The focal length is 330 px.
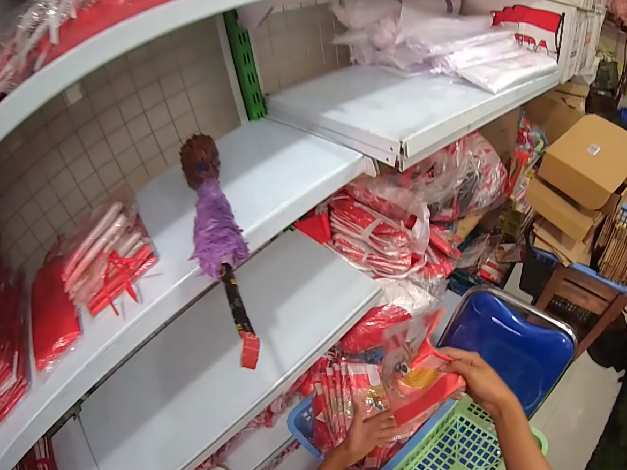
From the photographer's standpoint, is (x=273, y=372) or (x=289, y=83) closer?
(x=273, y=372)

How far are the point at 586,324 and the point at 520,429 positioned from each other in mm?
1007

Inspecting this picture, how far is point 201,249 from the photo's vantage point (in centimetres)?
38.3

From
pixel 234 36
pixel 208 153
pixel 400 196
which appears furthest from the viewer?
pixel 400 196

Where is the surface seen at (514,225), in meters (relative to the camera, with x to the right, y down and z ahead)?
(0.935, -0.048, 1.340)

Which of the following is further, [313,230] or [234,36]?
[313,230]

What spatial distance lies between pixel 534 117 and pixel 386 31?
0.918 meters

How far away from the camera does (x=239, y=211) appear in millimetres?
482

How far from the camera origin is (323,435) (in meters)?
0.712

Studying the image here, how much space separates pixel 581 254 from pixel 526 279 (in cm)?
39.7

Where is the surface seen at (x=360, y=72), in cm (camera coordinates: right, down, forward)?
(11.1, -43.7, 80.3)

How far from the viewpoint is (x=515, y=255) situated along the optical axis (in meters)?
1.303

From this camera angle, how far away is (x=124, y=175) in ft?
2.000

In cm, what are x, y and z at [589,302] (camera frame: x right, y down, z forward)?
(90.3, 22.9, 79.1)

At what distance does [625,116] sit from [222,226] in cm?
358.2

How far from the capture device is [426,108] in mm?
595

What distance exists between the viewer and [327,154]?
54.4 cm

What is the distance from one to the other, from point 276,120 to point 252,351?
567 mm

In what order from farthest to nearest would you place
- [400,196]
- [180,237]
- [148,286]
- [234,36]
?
[400,196] → [234,36] → [180,237] → [148,286]

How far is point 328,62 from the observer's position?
811mm

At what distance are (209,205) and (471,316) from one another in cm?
68.1

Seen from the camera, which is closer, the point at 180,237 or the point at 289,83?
the point at 180,237

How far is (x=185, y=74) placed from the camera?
1.968ft
